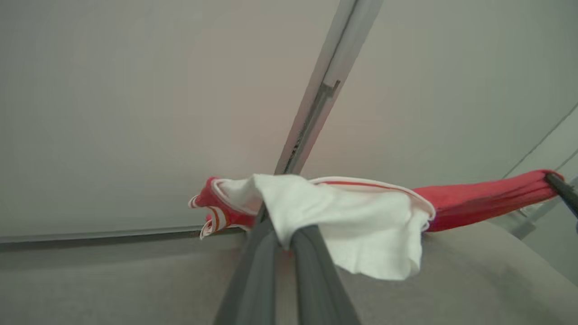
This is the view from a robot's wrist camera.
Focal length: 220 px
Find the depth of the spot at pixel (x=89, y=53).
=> Depth: 26.3 cm.
